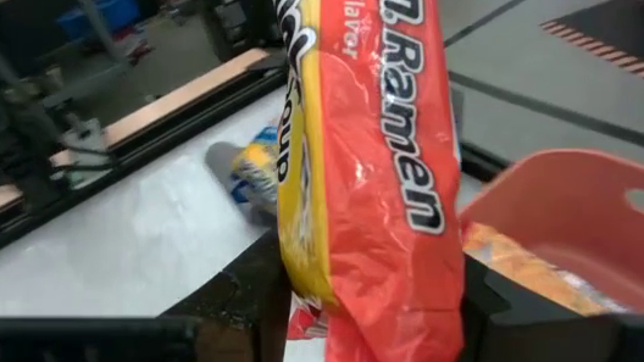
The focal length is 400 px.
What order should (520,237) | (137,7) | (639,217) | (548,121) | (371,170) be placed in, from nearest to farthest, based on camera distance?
1. (371,170)
2. (639,217)
3. (520,237)
4. (548,121)
5. (137,7)

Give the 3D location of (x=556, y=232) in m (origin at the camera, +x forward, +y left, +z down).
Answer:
(0.273, -0.157, 0.034)

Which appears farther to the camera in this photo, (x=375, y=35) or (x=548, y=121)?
(x=548, y=121)

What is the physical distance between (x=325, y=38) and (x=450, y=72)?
82.59 inches

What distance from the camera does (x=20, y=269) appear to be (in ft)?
1.35

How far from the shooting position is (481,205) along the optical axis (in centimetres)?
23.7

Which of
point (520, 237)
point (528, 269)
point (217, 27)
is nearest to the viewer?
point (528, 269)

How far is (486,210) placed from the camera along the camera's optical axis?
0.24m

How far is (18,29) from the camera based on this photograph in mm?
2963

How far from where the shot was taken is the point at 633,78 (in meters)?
1.63

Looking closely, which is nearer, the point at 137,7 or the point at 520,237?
the point at 520,237

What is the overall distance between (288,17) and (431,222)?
47mm

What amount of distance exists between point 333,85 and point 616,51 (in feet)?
7.26

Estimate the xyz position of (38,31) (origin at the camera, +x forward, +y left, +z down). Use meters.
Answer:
(3.061, 2.356, -1.245)

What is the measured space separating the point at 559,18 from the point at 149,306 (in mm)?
2437

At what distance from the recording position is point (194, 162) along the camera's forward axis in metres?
0.48

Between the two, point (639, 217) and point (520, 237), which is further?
point (520, 237)

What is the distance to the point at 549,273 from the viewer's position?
196mm

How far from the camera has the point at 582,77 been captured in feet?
5.64

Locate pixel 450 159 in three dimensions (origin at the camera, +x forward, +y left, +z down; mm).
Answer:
(72, -23, -4)

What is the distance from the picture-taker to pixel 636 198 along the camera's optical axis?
9.31 inches

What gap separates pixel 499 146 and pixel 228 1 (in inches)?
73.18

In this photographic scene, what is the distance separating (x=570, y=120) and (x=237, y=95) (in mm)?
1479
